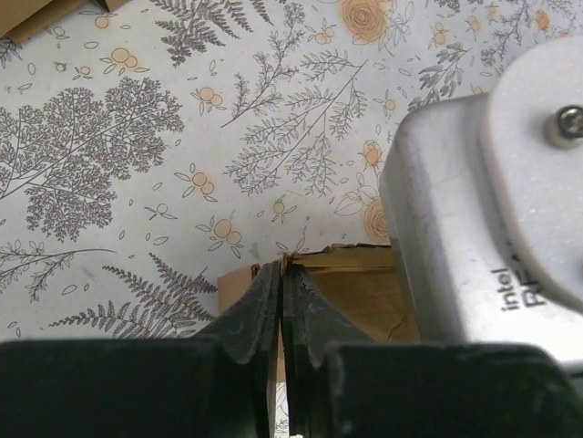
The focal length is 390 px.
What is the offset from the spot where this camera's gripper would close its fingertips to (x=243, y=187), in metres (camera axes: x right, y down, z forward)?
(-0.032, -0.042, 0.127)

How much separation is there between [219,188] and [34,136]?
0.12 m

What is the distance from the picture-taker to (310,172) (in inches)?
11.57

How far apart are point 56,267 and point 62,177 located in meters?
0.06

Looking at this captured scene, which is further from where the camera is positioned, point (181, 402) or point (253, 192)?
point (253, 192)

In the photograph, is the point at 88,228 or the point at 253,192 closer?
the point at 88,228

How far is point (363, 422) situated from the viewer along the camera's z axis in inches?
1.13

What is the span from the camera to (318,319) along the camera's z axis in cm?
8.8

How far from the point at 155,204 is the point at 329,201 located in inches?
4.89

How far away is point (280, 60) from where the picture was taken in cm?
29.7

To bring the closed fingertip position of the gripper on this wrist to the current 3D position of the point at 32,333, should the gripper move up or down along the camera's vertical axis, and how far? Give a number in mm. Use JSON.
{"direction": "down", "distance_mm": 46}

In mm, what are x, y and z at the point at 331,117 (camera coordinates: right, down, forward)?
(31, -79, 305)

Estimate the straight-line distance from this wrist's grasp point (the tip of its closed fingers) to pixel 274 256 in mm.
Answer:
129

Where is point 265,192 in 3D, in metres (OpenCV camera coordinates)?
(-0.018, -0.018, 0.280)

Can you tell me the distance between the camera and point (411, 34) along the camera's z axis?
342 mm

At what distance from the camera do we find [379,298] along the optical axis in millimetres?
177

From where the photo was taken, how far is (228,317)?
0.09 meters

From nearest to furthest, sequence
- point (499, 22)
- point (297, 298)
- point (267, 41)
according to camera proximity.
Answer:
point (297, 298)
point (267, 41)
point (499, 22)

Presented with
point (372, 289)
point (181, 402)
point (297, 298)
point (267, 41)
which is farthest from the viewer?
point (267, 41)

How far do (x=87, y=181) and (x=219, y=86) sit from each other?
10.9 centimetres

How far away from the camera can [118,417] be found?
0.03m

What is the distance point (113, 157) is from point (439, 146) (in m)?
0.24

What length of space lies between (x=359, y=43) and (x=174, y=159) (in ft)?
0.59

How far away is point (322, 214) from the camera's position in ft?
0.96

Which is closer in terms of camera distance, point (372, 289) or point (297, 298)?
point (297, 298)

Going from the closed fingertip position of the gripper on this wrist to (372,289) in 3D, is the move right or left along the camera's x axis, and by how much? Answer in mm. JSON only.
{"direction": "right", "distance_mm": 38}

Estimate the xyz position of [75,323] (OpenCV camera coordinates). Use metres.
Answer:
(-0.129, 0.062, 0.231)
